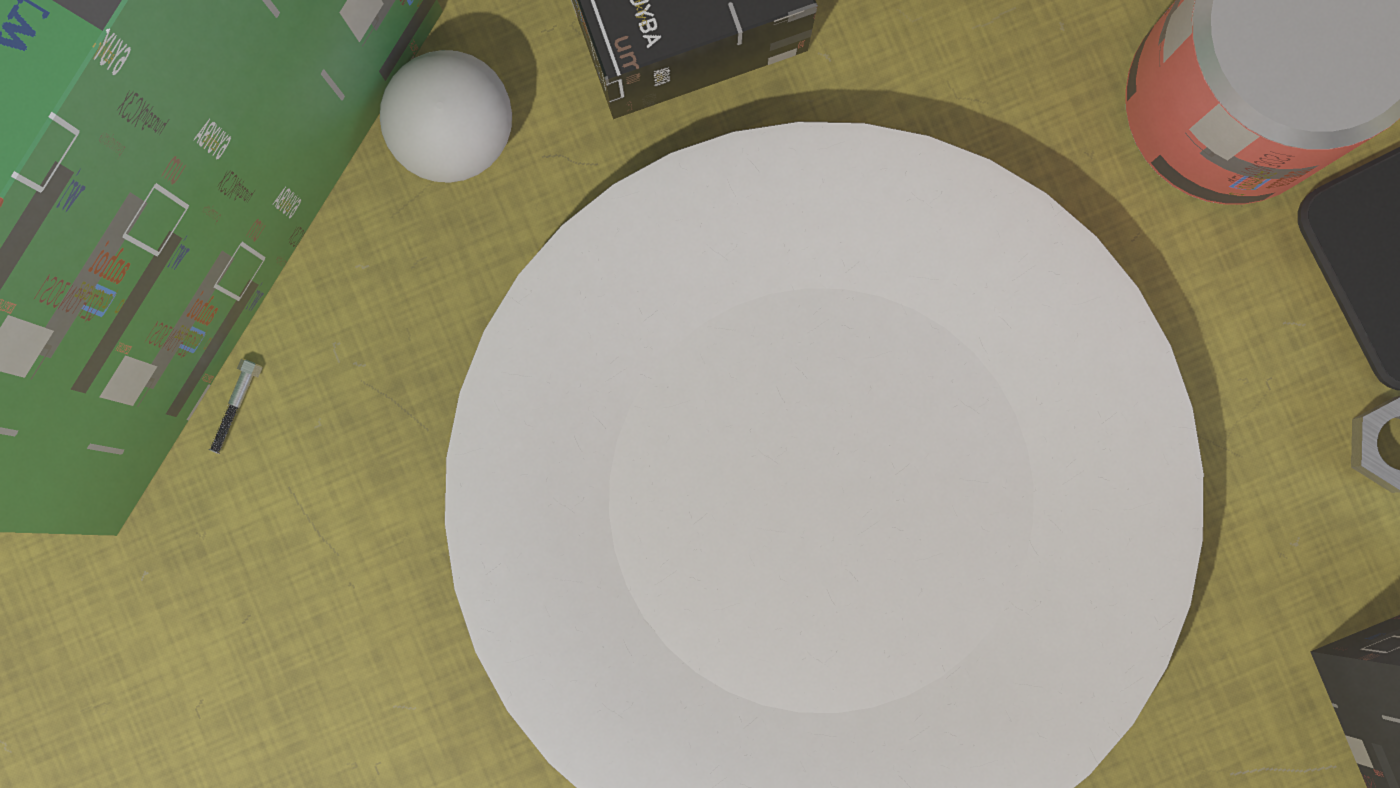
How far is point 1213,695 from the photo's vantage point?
2.693 ft

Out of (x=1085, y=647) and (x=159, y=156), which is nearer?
(x=159, y=156)

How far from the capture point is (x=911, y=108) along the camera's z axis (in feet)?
2.73

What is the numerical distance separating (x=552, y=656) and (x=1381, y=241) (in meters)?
0.28

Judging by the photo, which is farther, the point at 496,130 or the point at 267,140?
the point at 496,130

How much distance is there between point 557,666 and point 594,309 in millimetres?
109

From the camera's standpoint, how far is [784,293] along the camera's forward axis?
0.82m

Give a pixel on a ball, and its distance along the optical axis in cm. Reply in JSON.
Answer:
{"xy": [445, 116], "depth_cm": 79.1}

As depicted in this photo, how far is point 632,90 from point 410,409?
0.400 feet

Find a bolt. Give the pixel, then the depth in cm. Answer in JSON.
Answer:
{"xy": [235, 400], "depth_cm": 82.1}

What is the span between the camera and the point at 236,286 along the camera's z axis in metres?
0.78

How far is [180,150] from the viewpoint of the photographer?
0.64 metres

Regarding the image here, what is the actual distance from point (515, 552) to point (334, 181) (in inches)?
5.04

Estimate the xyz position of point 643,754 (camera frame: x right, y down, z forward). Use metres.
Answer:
(-0.017, 0.108, 0.804)

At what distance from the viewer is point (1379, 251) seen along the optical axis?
0.82 metres

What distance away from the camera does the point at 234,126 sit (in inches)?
26.51

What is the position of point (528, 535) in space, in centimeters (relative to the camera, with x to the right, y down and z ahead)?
(-5.2, 4.3, 81.0)

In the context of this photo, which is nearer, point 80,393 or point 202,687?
point 80,393

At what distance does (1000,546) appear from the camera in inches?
32.26
